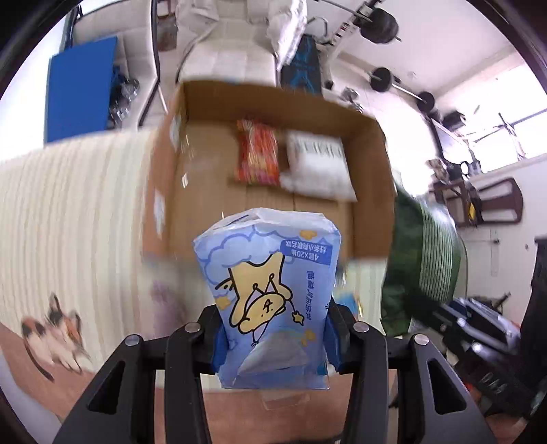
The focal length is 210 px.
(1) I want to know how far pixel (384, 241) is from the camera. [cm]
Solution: Pixel (384, 241) sits about 30.3cm away.
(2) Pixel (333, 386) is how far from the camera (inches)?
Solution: Looks like 13.3in.
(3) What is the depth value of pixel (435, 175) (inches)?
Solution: Somewhere near 64.2in.
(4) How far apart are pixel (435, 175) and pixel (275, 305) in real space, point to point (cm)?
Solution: Approximately 232.7cm.
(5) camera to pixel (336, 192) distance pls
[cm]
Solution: 31.3cm, roughly.
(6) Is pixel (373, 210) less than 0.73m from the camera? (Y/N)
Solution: Y
